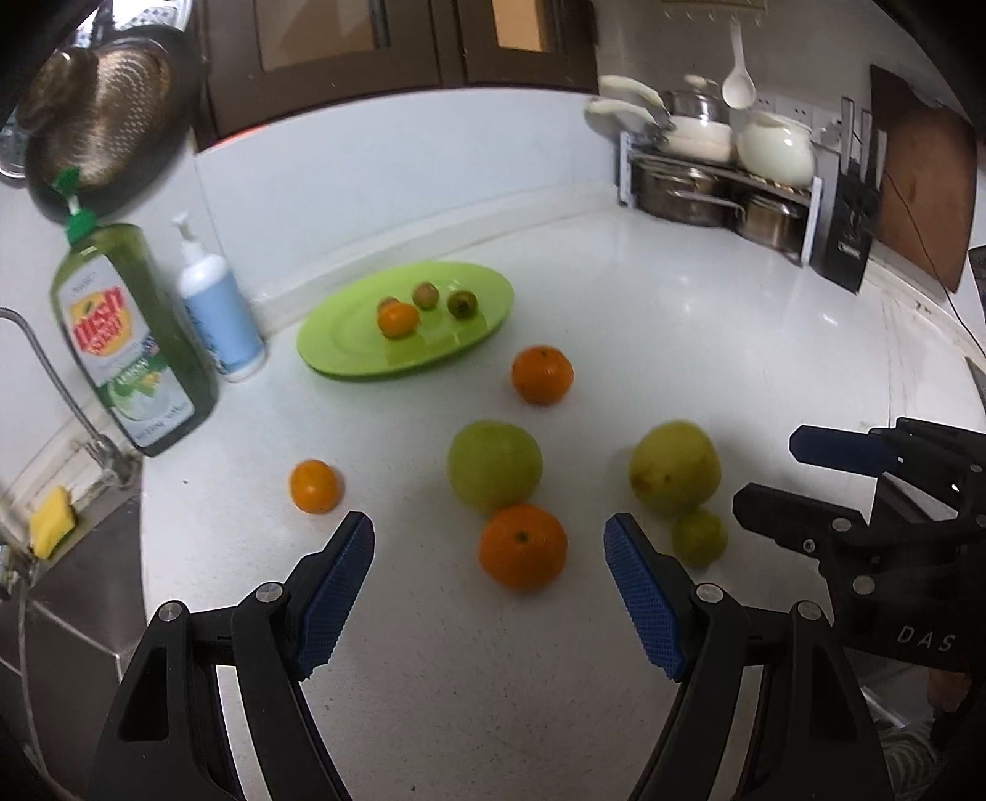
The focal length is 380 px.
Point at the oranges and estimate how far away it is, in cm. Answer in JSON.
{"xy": [523, 547], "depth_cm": 15.4}
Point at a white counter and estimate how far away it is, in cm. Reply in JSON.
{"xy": [708, 321], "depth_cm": 33.1}
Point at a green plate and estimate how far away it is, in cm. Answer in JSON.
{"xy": [346, 344], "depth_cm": 34.5}
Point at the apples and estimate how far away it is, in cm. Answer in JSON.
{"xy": [496, 465], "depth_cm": 17.9}
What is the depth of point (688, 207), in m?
0.56
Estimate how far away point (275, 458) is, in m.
0.26
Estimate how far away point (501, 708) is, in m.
0.13
